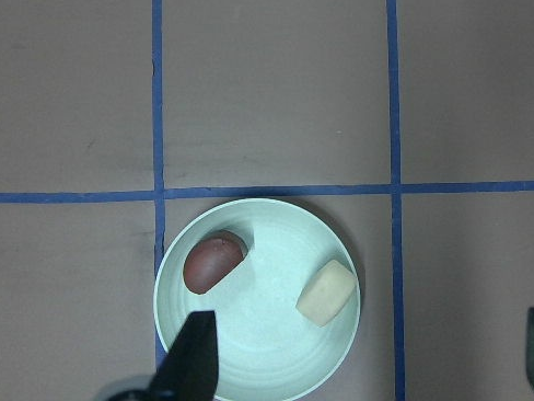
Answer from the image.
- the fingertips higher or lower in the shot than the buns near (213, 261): lower
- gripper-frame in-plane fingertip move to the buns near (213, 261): left by 121 millimetres / down by 89 millimetres
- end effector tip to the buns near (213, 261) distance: 342 millimetres
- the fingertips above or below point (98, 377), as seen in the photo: above
